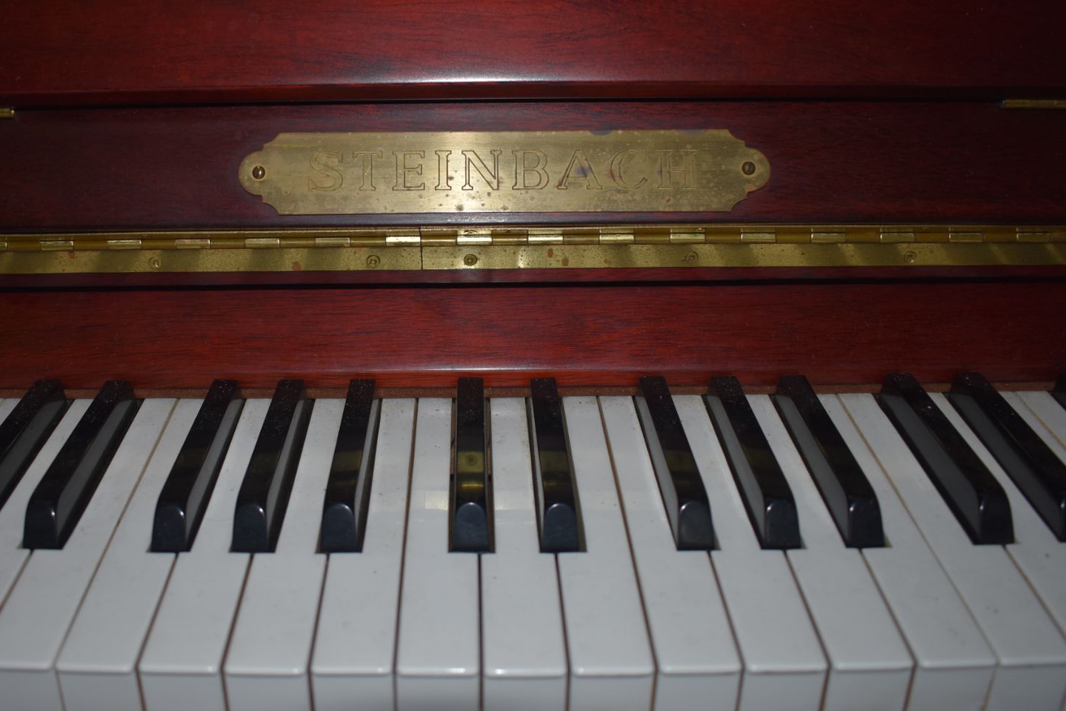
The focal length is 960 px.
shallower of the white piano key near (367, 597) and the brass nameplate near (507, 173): the white piano key
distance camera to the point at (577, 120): 375 millimetres
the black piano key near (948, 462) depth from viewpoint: 340 millimetres
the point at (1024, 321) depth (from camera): 390 millimetres
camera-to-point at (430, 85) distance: 353 millimetres
